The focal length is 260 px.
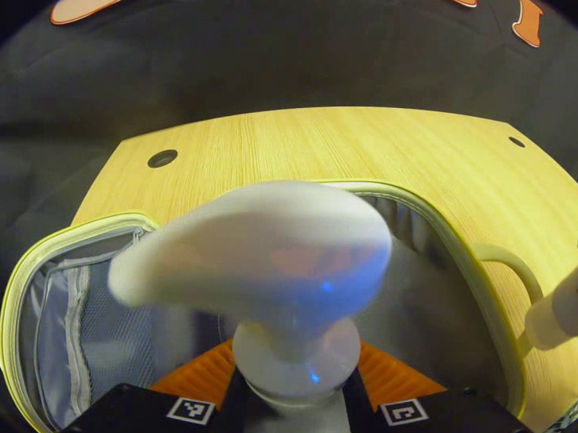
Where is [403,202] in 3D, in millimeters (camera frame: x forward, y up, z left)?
(213, 15, -103)

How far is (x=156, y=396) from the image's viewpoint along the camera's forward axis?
0.197ft

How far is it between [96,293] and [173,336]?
0.305ft

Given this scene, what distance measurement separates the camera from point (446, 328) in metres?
0.147

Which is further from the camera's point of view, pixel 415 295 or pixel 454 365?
pixel 415 295

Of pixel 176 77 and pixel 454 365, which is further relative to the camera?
pixel 176 77

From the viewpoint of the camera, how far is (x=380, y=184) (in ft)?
0.716

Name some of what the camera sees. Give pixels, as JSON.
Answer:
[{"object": "pump bottle", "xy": [266, 263]}, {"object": "desk", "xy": [346, 144]}]

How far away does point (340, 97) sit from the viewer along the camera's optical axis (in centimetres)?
50.2

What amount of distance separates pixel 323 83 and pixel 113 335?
1.868ft

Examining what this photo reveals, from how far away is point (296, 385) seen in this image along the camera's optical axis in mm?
84

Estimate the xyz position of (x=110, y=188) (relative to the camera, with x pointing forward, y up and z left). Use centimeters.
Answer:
(32.5, 5.6, 27.9)

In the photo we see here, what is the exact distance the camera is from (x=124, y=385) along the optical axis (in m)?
0.060

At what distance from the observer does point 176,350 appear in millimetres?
135

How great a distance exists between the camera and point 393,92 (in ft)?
1.623

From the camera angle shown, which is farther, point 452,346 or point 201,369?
point 452,346

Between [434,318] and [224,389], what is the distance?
6.23 inches

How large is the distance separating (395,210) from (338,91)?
0.406m
